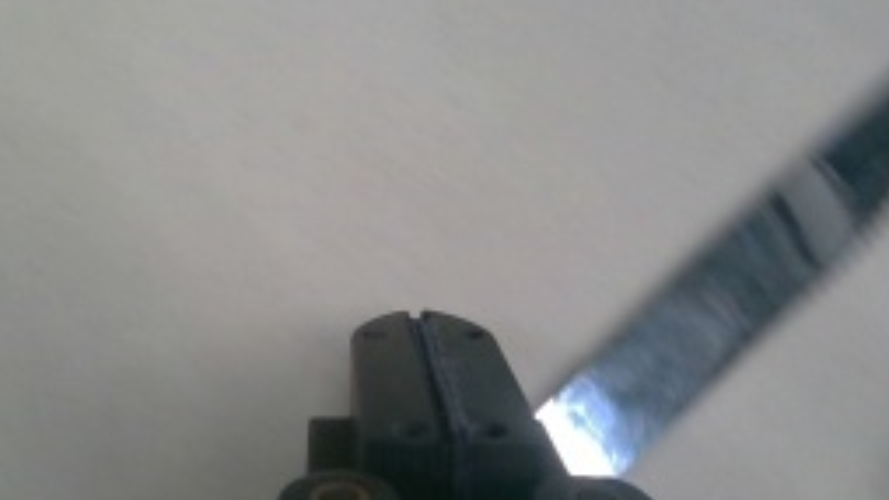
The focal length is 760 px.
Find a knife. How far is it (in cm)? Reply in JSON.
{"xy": [796, 232], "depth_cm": 11.5}
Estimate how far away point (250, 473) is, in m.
0.113
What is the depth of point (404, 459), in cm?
7.5
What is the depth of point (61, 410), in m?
0.115
